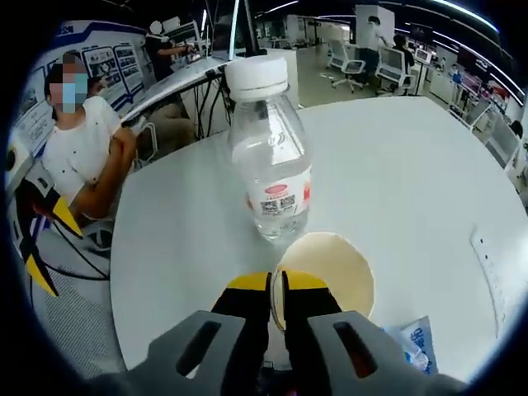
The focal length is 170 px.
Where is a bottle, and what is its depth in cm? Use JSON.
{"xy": [266, 140], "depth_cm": 9.2}
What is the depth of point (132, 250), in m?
0.199
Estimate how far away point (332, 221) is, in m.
0.200
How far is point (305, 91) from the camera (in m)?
2.267
